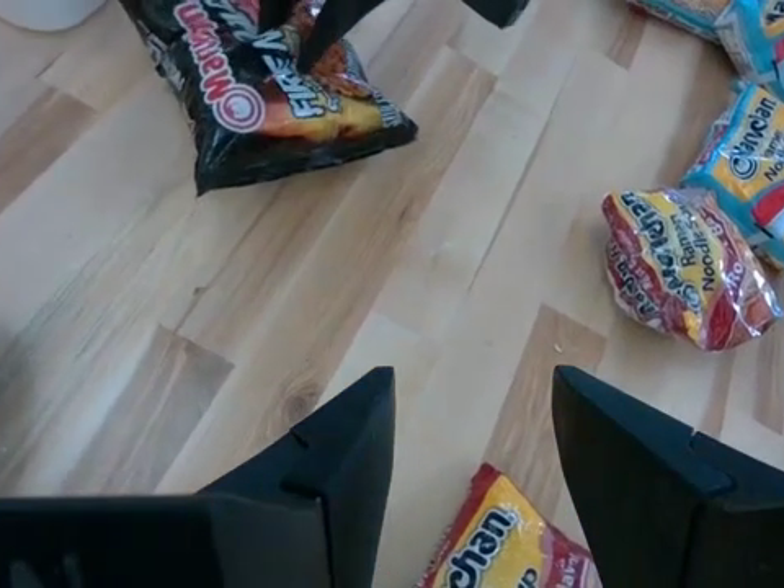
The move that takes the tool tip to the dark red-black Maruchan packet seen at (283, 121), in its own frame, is 80mm to the left, 49mm up and 176mm forward.
